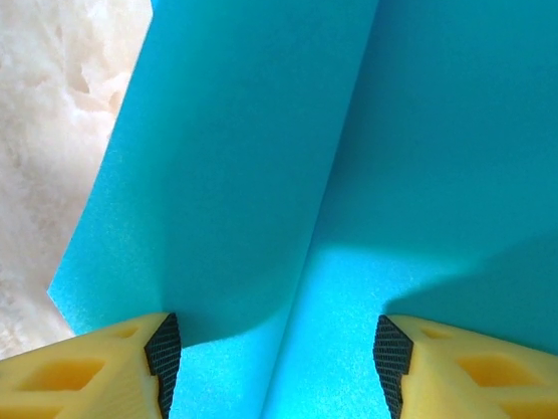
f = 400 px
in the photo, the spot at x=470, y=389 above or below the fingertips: below
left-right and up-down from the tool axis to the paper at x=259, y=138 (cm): 0.5 left, 4.2 up
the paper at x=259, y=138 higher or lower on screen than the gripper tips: higher
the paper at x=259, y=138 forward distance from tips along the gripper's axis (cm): 1.8
